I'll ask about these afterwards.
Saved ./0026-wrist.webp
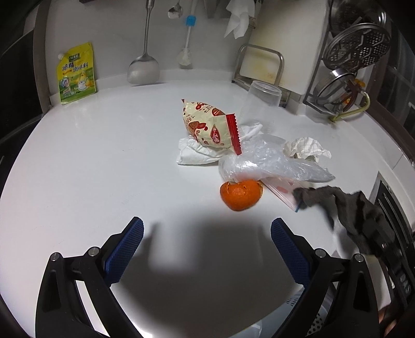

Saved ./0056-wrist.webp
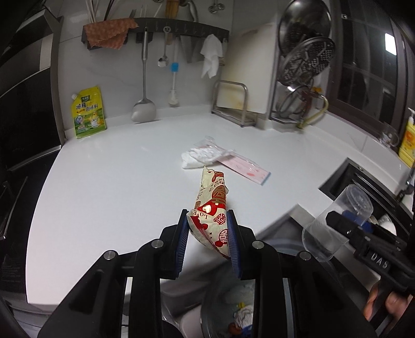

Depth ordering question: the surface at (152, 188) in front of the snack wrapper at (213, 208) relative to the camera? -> no
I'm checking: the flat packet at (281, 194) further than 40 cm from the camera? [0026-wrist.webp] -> no
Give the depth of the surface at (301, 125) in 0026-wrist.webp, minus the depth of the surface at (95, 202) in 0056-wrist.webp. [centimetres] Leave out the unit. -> 14.8
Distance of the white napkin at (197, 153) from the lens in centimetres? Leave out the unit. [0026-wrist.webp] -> 18.1
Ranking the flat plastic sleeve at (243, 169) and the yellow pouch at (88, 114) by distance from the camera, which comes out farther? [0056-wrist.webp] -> yellow pouch
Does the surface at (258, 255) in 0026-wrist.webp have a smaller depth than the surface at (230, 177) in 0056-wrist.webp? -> yes
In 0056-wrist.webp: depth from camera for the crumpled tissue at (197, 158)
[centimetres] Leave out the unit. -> 31.2
